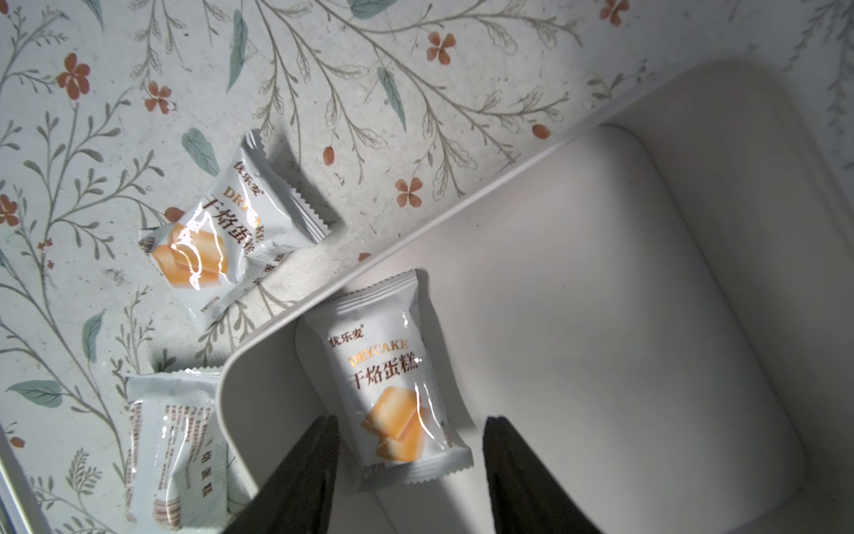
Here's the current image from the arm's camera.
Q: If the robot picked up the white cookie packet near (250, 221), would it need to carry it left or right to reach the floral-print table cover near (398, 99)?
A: Right
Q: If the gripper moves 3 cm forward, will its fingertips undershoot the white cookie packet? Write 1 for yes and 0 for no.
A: 1
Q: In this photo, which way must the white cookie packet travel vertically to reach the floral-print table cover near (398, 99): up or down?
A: Up
